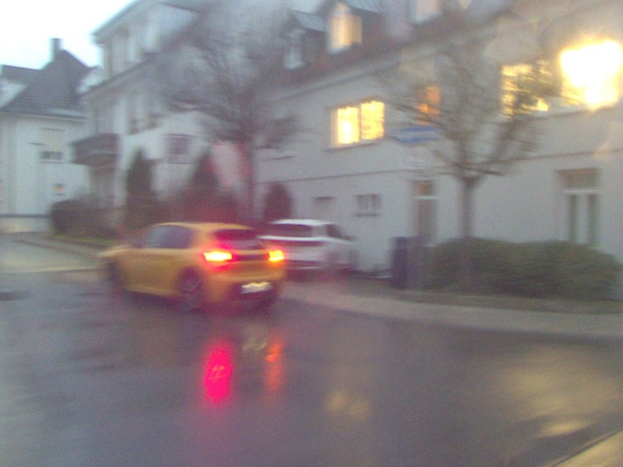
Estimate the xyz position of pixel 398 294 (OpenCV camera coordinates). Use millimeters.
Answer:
(1655, 1146, 12365)

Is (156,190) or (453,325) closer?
(453,325)

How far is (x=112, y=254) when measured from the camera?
460 inches

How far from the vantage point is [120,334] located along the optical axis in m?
7.81

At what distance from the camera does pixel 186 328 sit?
8.43 m

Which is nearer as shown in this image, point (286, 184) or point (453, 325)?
point (453, 325)

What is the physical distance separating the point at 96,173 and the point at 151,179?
10.2m

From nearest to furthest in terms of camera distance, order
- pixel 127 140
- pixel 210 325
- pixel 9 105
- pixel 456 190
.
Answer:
pixel 210 325 < pixel 456 190 < pixel 127 140 < pixel 9 105

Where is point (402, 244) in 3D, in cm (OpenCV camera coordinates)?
(218, 25, 1556)

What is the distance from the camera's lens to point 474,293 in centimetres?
1193

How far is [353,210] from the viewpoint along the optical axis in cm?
2023

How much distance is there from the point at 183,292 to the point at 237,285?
1.03m

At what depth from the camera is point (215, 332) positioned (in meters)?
8.21

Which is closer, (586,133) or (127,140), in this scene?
(586,133)

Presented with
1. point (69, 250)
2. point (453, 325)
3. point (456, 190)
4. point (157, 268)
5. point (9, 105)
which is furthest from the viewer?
point (9, 105)

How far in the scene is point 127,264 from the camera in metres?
11.2

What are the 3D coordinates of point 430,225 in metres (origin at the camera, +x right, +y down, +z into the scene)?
(3.26, -0.19, 17.90)

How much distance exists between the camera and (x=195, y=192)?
1830 cm

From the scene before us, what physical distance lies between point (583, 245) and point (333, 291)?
492cm

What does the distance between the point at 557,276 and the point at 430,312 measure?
2.97 m

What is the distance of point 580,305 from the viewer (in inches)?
471

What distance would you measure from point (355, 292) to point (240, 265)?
11.9 feet

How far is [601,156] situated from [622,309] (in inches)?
132
